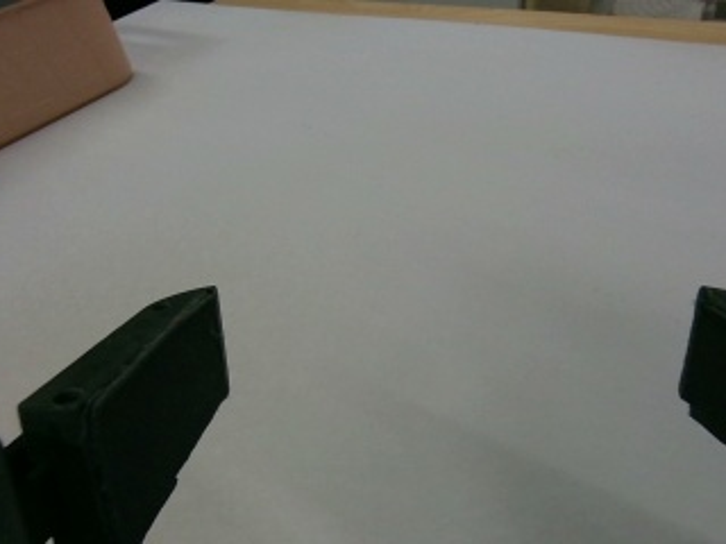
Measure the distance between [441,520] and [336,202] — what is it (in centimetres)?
15.4

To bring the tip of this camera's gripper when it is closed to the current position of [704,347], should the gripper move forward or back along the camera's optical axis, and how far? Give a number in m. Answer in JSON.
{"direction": "back", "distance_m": 0.031}

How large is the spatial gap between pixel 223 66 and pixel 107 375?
0.391m

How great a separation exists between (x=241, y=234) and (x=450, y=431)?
0.141 m

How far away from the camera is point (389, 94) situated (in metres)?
0.317

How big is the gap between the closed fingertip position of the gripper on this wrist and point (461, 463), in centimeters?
5.8

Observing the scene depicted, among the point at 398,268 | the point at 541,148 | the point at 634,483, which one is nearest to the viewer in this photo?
the point at 634,483

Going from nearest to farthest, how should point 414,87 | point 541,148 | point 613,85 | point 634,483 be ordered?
point 634,483
point 541,148
point 613,85
point 414,87

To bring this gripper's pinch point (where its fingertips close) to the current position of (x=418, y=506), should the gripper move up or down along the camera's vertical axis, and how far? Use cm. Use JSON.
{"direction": "down", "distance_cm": 5.8}

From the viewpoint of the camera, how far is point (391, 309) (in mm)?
187

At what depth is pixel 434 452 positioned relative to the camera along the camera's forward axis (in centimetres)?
14.4

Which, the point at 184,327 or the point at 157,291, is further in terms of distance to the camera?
the point at 157,291

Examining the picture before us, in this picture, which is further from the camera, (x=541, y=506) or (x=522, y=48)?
(x=522, y=48)

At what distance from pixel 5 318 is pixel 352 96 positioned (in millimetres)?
223

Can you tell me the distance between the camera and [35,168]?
0.331 meters

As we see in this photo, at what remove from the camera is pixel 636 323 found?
160 millimetres

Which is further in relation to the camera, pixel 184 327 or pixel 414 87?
pixel 414 87

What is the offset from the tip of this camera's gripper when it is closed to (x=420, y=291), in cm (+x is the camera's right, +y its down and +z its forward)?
(0.4, 0.1, 7.9)

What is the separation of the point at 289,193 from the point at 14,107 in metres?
0.235

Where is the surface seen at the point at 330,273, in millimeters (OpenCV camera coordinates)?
(-13, 0, 208)

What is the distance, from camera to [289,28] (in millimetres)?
447

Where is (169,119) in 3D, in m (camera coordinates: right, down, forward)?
(-0.132, -0.105, 0.350)

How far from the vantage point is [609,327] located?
0.528 feet

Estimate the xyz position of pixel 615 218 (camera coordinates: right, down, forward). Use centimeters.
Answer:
(10.6, -2.2, 19.7)

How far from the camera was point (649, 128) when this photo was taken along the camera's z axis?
0.238m

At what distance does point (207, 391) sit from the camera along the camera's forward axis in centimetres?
8.9

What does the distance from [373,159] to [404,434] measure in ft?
0.520
